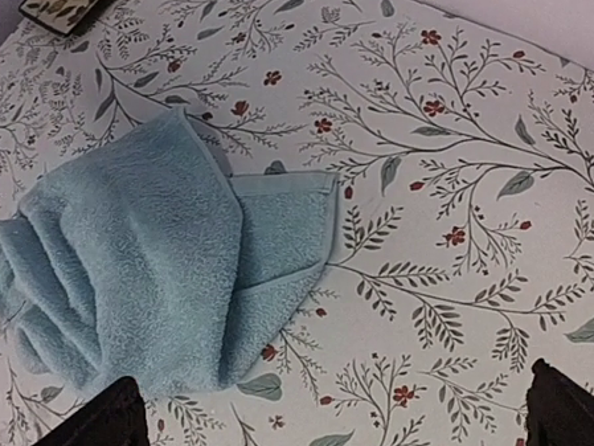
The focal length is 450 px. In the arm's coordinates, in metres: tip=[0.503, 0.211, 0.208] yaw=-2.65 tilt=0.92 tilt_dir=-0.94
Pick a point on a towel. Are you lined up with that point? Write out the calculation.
Towel: pixel (151, 267)
Spot straight below the gripper: (396, 389)
Error right in the picture ≈ -0.176 m
Error up in the picture ≈ 0.087 m
Picture right, in the arm's axes = (cos(yaw), sin(yaw)) = (cos(-2.65), sin(-2.65)) = (-0.882, -0.472)
Picture up, in the arm's axes = (-sin(yaw), cos(yaw)) = (0.472, -0.882)
Move = error right · picture right + error up · picture up = -0.176 · (-0.882, -0.472) + 0.087 · (0.472, -0.882) = (0.196, 0.006) m
Target = tip + move = (0.503, 0.211) + (0.196, 0.006) = (0.699, 0.217) m
Distance to move = √(0.196² + 0.006²) = 0.196 m
Lined up (within 0.02 m)? 0.196 ≥ 0.02, so no
